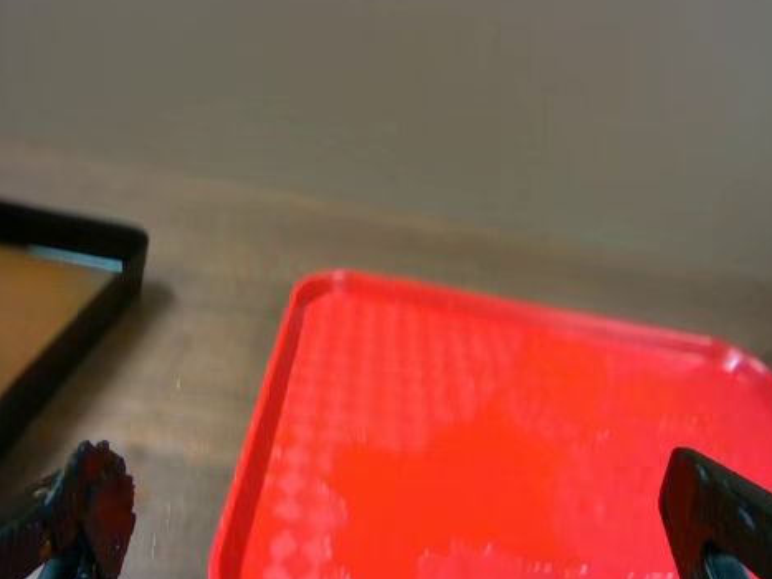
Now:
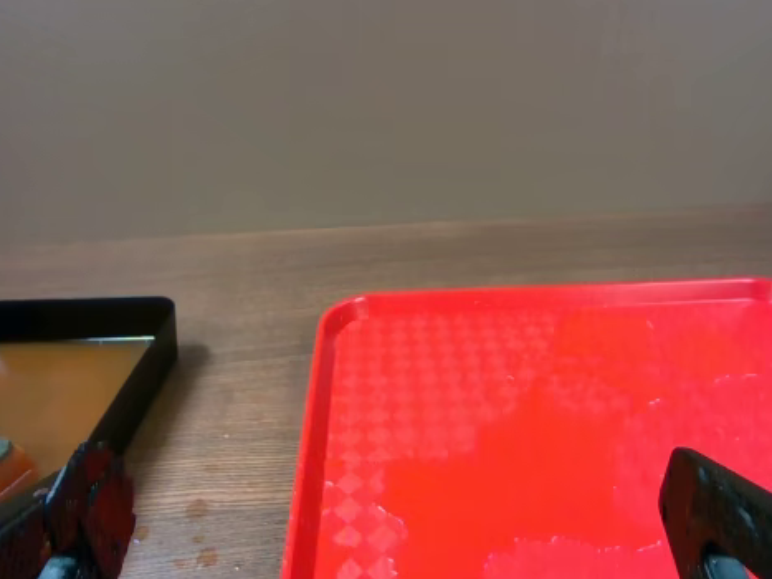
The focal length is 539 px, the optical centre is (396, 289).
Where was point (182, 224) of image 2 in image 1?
[166, 157]
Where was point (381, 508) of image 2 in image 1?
[325, 487]
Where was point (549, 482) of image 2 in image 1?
[492, 492]
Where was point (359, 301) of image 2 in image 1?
[337, 276]
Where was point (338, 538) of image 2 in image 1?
[277, 509]
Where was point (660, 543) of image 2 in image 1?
[587, 568]
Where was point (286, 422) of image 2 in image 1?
[242, 382]
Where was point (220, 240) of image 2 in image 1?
[202, 183]
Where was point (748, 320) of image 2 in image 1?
[697, 376]
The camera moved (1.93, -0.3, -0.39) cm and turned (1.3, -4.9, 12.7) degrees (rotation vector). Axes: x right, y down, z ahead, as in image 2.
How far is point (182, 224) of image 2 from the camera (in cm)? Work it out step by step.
In image 1: (166, 157)
Lens distortion: small
With the camera's turn undone = (166, 157) rotated by (-1.3, 4.9, -12.7) degrees = (198, 221)
Disparity in x = 198 - 182 = 16 px
Pixels from centre = 198 - 396 = -198 px
Depth = (focal length · move right - pixels from centre · move ahead) / disparity = (539 · 1.93 - (-198) · (-0.39)) / 16 = (1040.27 - 77.22) / 16 = 963.05 / 16 = 60.2 cm
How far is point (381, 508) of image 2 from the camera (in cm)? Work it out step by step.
In image 1: (325, 487)
Lens distortion: small
With the camera's turn undone = (325, 487) rotated by (-1.3, 4.9, -12.7) degrees = (417, 506)
Disparity in x = 417 - 381 = 36 px
Pixels from centre = 417 - 396 = 21 px
Depth = (focal length · move right - pixels from centre · move ahead) / disparity = (539 · 1.93 - 21 · (-0.39)) / 36 = (1040.27 - (-8.19)) / 36 = 1048.46 / 36 = 29.1 cm
